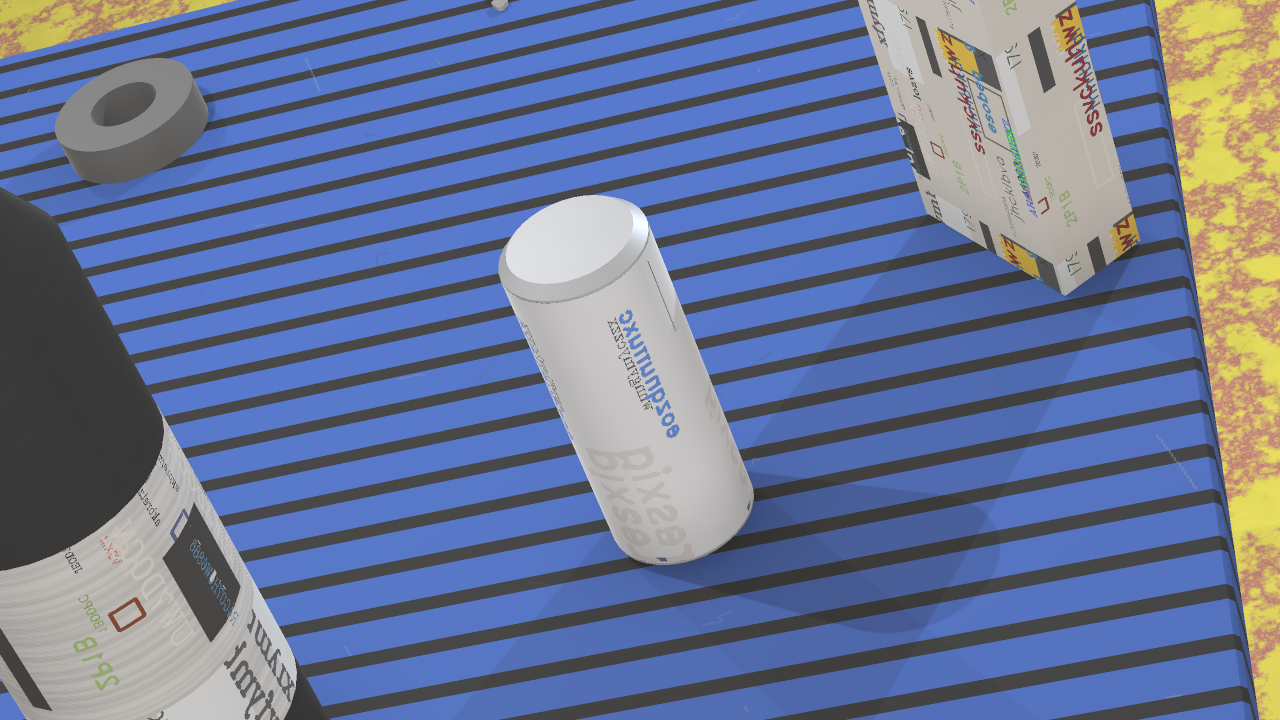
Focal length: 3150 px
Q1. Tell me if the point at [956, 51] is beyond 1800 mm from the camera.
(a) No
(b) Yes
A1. (a) No

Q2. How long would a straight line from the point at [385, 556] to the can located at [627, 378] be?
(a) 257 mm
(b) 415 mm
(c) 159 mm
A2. (c) 159 mm

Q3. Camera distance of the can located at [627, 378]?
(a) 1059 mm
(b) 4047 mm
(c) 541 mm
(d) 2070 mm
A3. (a) 1059 mm

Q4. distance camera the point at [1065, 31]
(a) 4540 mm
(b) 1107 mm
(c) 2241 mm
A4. (b) 1107 mm

